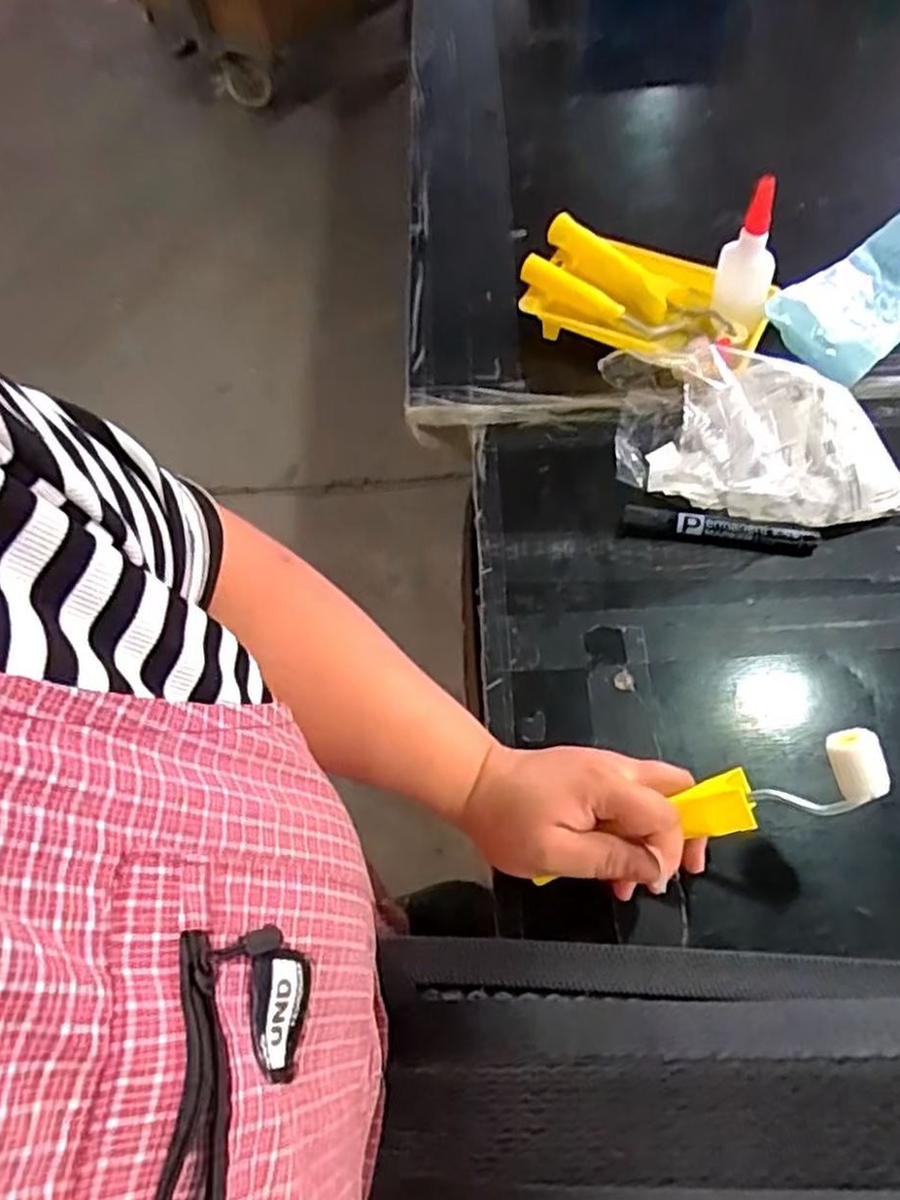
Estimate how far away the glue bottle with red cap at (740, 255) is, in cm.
58.2
